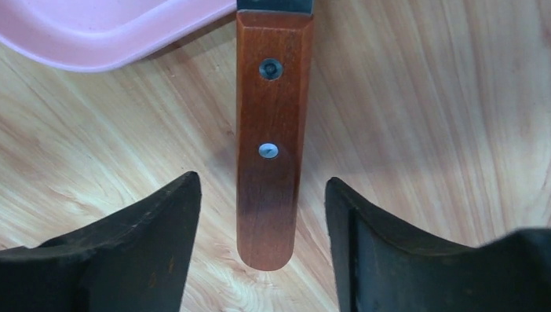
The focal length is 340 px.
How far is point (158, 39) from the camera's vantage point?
0.342 feet

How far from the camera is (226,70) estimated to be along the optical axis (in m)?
0.13

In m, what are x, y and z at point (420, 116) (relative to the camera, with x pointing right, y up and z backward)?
(0.059, 0.016, -0.136)

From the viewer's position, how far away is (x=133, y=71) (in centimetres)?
12.8

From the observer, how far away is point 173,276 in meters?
0.12

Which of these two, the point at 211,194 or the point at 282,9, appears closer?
the point at 282,9

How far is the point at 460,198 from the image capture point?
6.55 inches

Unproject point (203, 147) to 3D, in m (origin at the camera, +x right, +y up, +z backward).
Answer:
(-0.032, 0.004, -0.152)

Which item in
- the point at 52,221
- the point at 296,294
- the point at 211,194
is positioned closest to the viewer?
the point at 211,194

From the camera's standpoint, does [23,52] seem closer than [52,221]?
Yes

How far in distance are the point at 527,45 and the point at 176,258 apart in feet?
0.47

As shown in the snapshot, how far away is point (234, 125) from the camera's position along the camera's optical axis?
0.14 metres

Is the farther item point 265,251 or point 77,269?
point 265,251

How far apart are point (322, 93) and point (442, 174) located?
73mm

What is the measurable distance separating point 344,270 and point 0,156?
0.17m

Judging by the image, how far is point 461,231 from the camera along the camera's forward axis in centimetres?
18.4

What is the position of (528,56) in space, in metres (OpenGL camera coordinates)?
(0.090, 0.035, -0.117)

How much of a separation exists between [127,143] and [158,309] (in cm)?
7.9

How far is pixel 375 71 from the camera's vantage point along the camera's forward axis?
12.4 centimetres

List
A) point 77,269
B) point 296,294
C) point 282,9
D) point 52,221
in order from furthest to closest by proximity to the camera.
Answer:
point 296,294 > point 52,221 > point 282,9 > point 77,269

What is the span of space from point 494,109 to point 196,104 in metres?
0.12

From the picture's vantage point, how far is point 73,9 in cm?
11.1

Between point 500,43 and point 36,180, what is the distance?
0.709ft
